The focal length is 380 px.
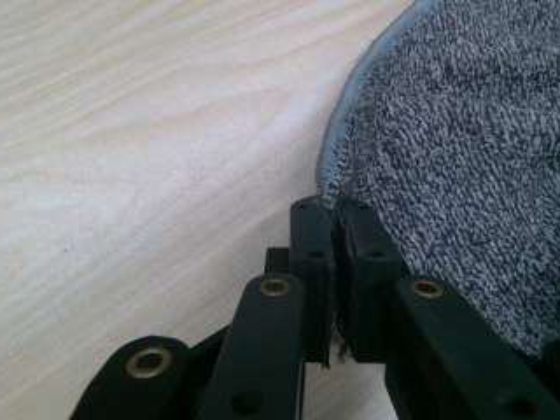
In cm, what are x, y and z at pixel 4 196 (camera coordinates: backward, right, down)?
(-12.1, -8.6, -0.4)

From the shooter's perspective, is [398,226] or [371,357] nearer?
[371,357]

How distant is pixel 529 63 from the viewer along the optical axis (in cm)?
12.3

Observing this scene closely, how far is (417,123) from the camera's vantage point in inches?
4.40

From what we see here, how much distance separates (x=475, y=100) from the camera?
0.116m

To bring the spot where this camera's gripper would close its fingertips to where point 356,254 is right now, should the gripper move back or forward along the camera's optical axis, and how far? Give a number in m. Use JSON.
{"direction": "back", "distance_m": 0.036}

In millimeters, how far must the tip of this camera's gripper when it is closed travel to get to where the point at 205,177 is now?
43

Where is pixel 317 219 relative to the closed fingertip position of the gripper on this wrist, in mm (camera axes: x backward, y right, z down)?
(22, -5, -5)

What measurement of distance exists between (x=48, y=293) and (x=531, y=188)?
0.142 meters

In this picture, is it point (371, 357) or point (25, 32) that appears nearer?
point (371, 357)

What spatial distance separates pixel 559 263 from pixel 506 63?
0.068 m

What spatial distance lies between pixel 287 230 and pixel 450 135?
56mm

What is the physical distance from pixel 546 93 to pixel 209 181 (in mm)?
113

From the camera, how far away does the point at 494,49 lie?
0.124 m

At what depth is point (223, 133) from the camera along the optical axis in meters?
0.128

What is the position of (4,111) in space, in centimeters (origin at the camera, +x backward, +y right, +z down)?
(-13.0, -9.2, -3.3)

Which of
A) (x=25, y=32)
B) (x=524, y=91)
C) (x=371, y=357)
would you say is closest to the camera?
(x=371, y=357)

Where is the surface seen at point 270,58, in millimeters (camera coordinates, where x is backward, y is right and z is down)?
(-138, -3, -55)

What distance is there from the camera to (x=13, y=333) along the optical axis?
0.108 meters

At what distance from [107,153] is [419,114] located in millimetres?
100

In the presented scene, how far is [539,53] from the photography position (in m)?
0.125

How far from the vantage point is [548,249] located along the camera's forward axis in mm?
97

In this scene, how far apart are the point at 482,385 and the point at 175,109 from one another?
118 millimetres

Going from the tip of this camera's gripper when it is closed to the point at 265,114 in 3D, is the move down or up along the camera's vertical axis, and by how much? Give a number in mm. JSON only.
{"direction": "up", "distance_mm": 40}

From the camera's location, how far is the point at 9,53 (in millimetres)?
138

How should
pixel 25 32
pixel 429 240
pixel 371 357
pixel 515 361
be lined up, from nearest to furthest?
pixel 515 361, pixel 371 357, pixel 429 240, pixel 25 32
